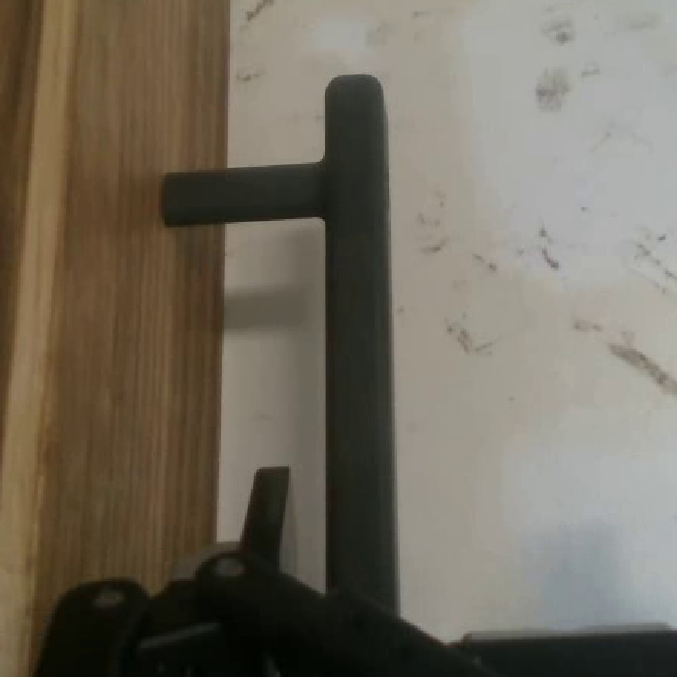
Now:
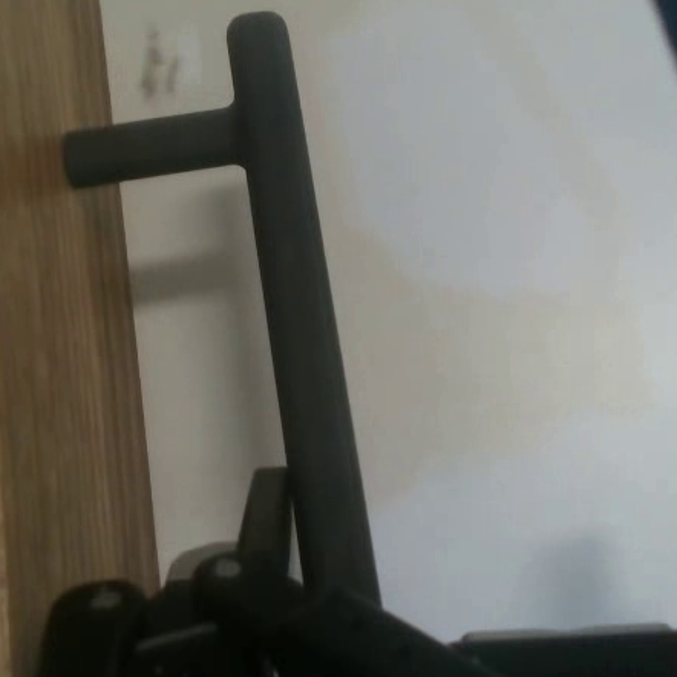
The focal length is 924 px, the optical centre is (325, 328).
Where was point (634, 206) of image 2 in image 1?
out of view
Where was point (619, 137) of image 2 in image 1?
out of view
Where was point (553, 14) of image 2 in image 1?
out of view
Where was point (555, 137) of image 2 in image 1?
out of view
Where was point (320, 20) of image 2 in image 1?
out of view
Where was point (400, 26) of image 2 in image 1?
out of view
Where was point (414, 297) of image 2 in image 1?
out of view
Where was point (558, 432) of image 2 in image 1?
out of view
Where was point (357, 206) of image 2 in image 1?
out of view
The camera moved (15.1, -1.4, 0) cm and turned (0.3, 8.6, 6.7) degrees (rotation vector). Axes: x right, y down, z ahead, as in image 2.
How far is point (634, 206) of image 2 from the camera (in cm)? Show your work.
Match in image 1: out of view, so can't triangulate
Estimated depth: about 27.3 cm
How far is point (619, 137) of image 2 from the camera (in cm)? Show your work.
Match in image 1: out of view, so can't triangulate
Estimated depth: about 27.9 cm
